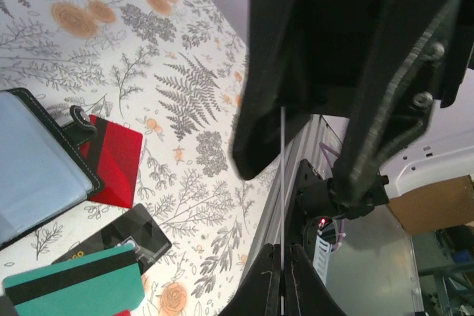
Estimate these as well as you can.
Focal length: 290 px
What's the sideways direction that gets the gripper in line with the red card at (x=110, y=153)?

left

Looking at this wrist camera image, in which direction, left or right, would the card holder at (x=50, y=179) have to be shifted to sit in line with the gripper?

right

